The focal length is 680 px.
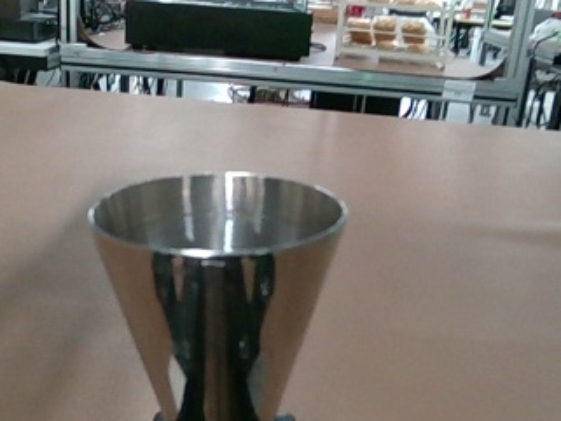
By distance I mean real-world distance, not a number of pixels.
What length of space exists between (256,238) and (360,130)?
920mm

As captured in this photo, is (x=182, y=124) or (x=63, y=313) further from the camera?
(x=182, y=124)

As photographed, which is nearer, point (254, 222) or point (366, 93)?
point (254, 222)

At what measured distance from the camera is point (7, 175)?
700mm

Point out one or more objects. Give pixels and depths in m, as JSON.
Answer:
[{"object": "jigger", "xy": [215, 318], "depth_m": 0.114}]

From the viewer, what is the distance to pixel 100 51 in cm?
170.8

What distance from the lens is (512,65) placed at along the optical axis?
175.5cm

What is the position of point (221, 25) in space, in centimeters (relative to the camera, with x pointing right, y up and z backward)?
(-15.4, 47.8, -175.3)

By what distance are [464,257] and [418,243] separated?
0.043m

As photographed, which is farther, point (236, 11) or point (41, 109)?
point (236, 11)

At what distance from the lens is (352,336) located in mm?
450

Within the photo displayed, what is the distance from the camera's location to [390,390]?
1.291 feet

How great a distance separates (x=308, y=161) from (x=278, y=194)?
71.2 centimetres

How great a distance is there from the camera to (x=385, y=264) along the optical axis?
56.7 cm

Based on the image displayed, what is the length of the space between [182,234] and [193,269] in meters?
0.039

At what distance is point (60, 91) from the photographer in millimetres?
1131

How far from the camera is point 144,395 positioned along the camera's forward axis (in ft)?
1.200

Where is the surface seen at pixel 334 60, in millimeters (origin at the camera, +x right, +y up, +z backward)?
(148, 414, -1881)
